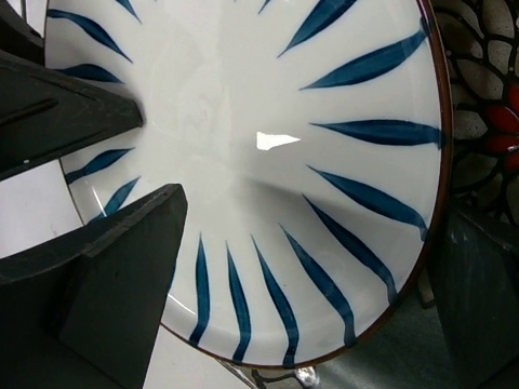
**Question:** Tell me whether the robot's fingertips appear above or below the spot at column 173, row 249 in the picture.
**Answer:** Above

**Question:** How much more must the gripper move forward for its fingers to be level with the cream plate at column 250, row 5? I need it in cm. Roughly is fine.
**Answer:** 5 cm

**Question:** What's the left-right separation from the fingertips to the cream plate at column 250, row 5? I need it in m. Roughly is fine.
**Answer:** Left: 0.02 m

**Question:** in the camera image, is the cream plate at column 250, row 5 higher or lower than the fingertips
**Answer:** Higher

